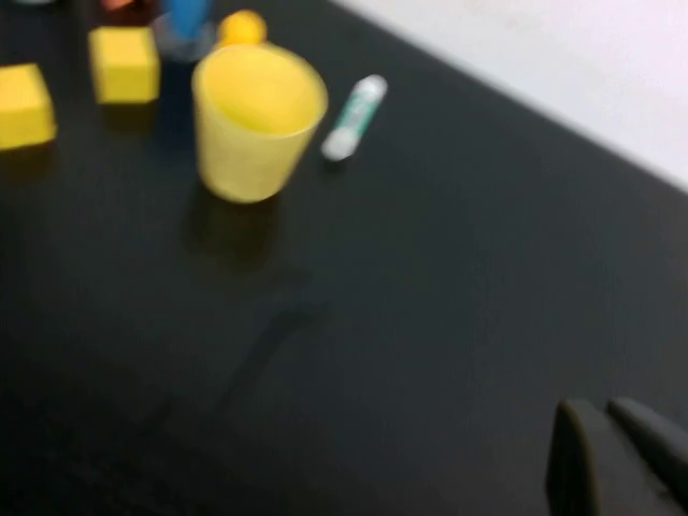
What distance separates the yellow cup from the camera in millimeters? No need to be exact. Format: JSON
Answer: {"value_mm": 453}
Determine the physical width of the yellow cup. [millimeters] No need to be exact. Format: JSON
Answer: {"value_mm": 82}
